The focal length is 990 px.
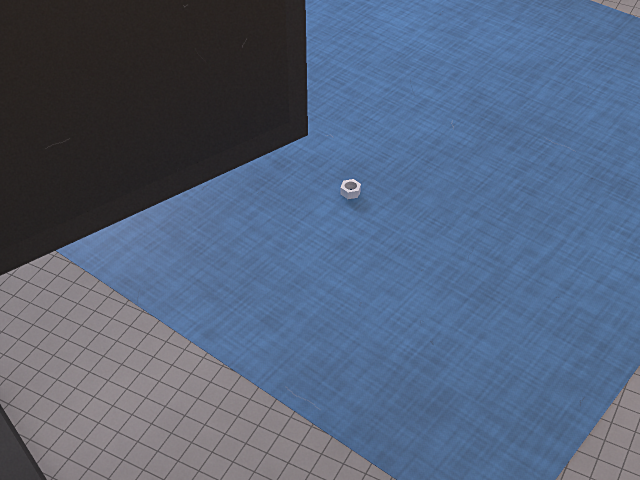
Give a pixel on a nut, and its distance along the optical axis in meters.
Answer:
[348,186], 0.520 meters

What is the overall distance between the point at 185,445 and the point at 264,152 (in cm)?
12.6

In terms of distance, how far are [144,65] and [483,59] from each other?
1.078ft

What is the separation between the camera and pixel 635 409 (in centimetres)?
41.9

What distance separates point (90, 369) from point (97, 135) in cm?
14.4

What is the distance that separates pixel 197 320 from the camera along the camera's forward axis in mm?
456

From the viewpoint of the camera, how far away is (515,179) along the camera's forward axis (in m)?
0.526

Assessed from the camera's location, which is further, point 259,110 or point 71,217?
point 259,110

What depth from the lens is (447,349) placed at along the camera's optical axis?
44.3cm

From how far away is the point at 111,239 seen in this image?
49.5 cm

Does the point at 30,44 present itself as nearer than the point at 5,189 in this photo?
Yes

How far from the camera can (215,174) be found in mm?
375

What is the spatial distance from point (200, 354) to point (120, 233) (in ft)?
0.300

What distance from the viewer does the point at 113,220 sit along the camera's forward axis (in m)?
0.356

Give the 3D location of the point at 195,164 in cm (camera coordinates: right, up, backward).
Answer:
(-4.6, 2.8, -36.5)

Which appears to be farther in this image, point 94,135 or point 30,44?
point 94,135

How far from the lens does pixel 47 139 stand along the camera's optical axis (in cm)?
31.8

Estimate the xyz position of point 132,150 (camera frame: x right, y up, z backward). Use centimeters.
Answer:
(-6.5, 3.1, -34.2)
